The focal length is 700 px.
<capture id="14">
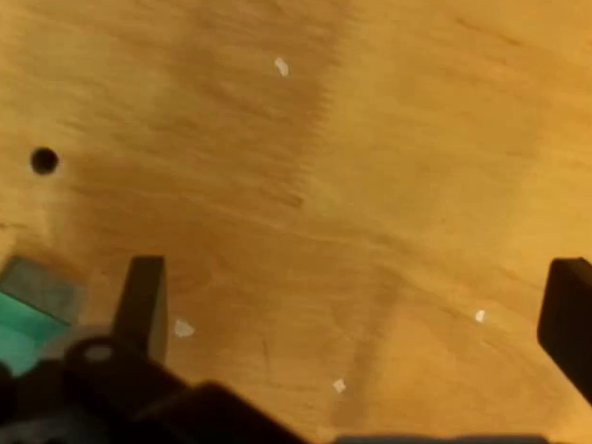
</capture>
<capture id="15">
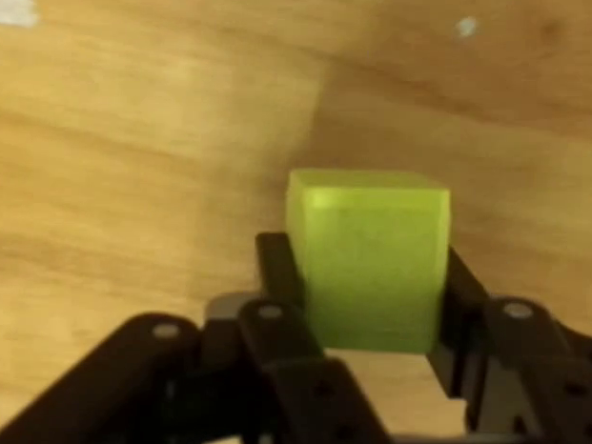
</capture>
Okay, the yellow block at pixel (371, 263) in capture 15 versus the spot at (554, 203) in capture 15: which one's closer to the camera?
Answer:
yellow block at pixel (371, 263) in capture 15
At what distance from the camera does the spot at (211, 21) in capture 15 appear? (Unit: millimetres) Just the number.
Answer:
280
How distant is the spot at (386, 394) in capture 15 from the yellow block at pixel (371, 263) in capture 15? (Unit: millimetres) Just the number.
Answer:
193
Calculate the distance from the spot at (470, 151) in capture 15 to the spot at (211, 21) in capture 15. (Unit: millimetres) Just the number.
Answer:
115
